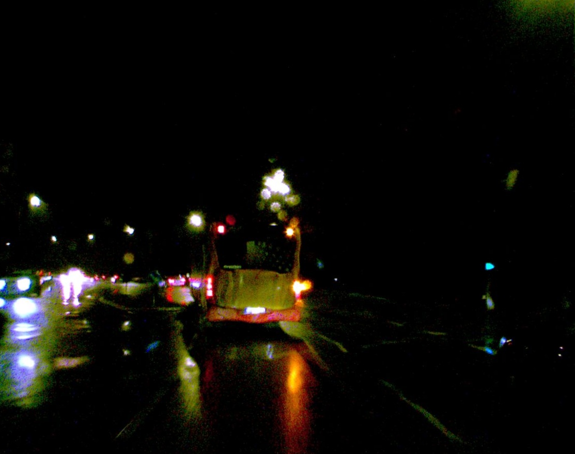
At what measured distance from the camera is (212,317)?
41.9ft

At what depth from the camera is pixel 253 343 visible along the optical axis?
500 inches

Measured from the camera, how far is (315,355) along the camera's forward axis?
9762mm

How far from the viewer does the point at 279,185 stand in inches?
1571

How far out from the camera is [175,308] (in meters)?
21.6

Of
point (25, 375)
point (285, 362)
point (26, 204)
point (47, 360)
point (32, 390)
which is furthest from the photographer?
point (26, 204)

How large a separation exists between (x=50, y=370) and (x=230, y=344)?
18.0 ft

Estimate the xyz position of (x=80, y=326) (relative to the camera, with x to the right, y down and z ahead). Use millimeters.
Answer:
(-5917, 2806, 14183)

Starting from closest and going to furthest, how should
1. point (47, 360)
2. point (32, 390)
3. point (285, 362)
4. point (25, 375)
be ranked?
point (32, 390), point (25, 375), point (47, 360), point (285, 362)

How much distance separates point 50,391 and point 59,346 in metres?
4.07

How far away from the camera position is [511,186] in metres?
21.4

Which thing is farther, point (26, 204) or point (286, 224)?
point (26, 204)

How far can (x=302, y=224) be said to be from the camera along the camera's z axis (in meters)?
13.4

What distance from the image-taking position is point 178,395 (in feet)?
21.2

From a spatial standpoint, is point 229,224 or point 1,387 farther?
point 229,224

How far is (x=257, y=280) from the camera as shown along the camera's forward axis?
13.0m

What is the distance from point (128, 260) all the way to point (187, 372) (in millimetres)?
14767

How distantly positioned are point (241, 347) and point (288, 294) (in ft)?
6.07

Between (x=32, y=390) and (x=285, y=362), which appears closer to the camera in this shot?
(x=32, y=390)

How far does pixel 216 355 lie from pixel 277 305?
2.01 m

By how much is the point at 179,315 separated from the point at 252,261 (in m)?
7.19

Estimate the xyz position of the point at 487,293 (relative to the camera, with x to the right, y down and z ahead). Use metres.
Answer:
(11.04, 3.61, 27.25)

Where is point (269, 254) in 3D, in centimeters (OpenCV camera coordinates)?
(-44, 74, 1319)
